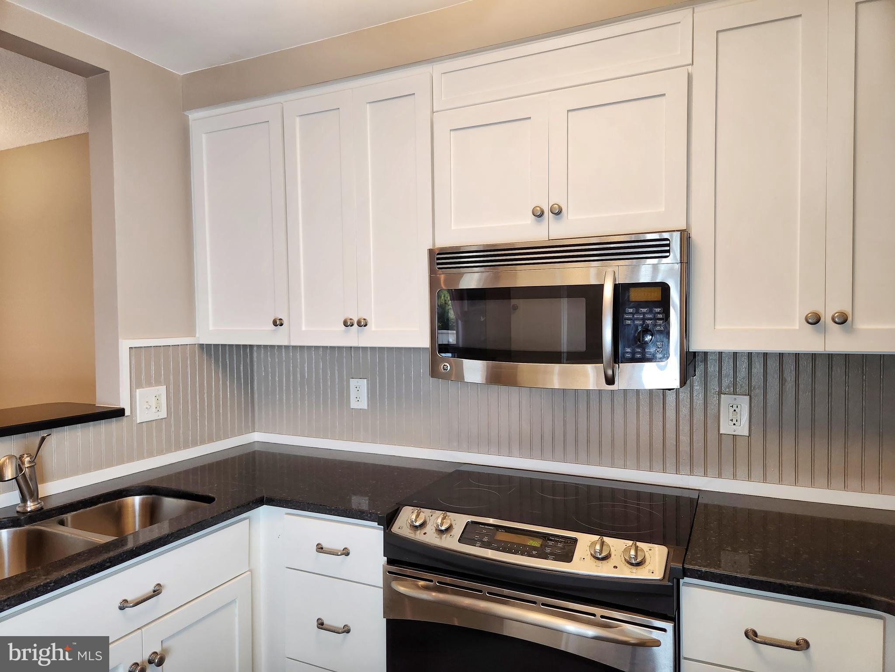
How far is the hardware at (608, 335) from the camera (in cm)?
154.8
